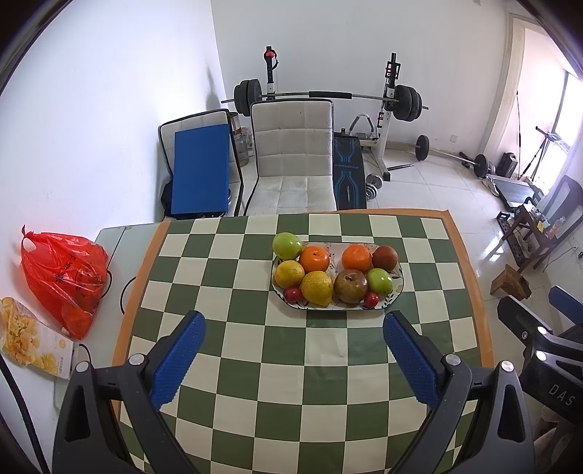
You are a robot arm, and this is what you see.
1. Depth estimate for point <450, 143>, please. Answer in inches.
Roughly 77.6 in.
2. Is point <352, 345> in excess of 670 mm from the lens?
No
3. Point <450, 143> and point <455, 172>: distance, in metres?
Best guess: 0.391 m.
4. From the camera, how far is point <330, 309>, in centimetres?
Around 40.5 cm.
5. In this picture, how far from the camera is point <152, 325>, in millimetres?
It's about 416 mm away.
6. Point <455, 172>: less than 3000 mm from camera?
Yes
